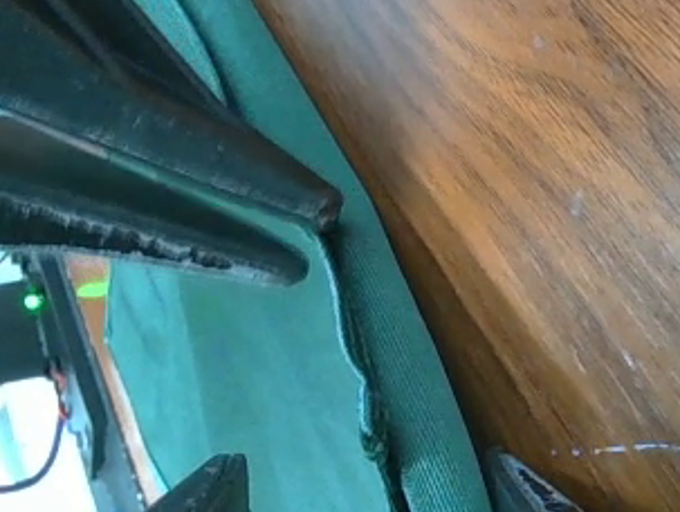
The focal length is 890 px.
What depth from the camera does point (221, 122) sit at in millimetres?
141

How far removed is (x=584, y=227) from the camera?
121mm

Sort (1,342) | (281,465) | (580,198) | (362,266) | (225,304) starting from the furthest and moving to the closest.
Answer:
(1,342) > (225,304) > (281,465) > (362,266) > (580,198)

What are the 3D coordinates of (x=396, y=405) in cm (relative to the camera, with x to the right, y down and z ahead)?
(1.0, 2.6, 15.2)

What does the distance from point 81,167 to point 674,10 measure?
0.097m

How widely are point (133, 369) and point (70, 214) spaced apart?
0.245 meters

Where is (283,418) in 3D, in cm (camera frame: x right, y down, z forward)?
(-1.4, 4.1, 22.2)

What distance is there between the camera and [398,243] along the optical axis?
16.8cm

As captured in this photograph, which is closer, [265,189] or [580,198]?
[580,198]

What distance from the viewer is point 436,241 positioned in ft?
0.513

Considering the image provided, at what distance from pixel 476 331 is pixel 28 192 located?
0.074 m

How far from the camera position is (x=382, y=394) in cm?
15.5

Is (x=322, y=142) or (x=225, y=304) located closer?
(x=322, y=142)

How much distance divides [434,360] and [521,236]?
0.030m

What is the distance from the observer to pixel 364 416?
0.509 ft

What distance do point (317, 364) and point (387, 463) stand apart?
1.85 inches

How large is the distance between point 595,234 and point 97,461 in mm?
464

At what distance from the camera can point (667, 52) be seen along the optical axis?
0.105 m

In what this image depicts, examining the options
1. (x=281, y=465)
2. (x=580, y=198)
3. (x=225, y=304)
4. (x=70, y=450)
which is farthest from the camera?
(x=70, y=450)

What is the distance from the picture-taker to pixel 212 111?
145 mm

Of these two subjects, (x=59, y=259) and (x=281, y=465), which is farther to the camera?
(x=59, y=259)

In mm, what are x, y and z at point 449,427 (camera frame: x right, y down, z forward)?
(19, 29, 146)

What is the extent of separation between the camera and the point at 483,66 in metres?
0.137
